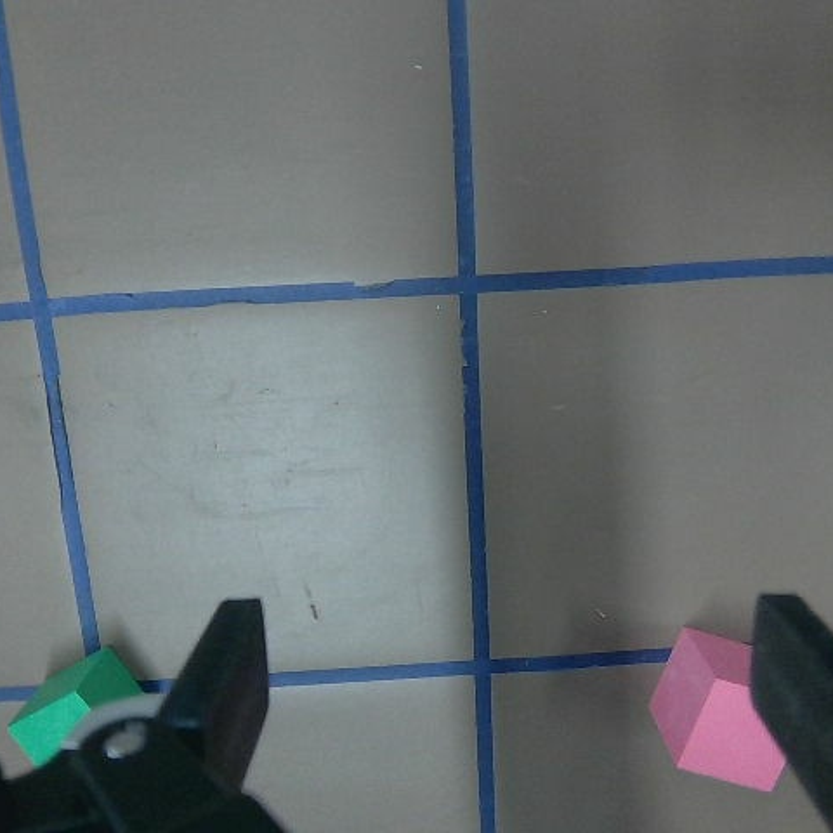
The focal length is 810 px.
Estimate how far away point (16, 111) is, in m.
0.431
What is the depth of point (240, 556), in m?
0.490
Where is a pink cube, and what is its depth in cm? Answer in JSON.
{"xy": [710, 728], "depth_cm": 45.6}
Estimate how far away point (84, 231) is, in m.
0.445
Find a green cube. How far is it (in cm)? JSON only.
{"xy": [98, 681], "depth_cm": 47.5}
